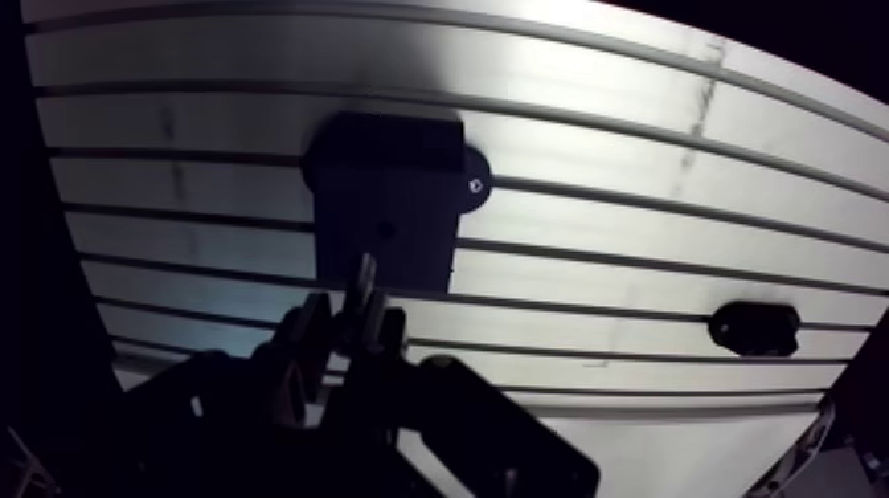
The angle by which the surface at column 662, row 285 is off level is 0°.
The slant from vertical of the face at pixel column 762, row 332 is 33°.
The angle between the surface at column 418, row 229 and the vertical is 88°.
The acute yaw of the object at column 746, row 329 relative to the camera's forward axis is 90°.
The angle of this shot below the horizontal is 55°.
